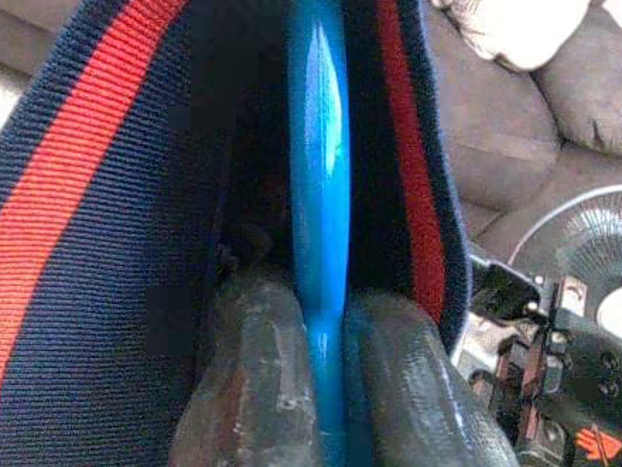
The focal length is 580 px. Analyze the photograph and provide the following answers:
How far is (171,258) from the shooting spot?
104 mm

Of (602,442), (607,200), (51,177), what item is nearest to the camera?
(51,177)

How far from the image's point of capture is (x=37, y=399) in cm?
9.3

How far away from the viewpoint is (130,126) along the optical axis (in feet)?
0.28

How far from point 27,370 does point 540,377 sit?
14.0 centimetres

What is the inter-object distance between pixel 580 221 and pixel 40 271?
2.605 feet

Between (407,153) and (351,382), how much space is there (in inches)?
1.41

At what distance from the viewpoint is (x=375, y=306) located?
8.2 cm

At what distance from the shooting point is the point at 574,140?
0.80 metres

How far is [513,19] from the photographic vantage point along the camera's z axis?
2.539 feet

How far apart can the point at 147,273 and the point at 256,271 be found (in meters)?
0.02

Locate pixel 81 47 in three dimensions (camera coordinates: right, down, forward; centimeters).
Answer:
(-3.1, -2.5, 7.5)

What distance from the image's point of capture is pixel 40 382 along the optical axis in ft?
0.30

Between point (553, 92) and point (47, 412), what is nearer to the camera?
point (47, 412)

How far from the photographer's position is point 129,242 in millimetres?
95

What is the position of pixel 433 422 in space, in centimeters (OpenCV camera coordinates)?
(1.3, 2.0, 6.1)

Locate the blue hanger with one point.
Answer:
(318, 143)

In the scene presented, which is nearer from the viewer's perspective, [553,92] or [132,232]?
[132,232]
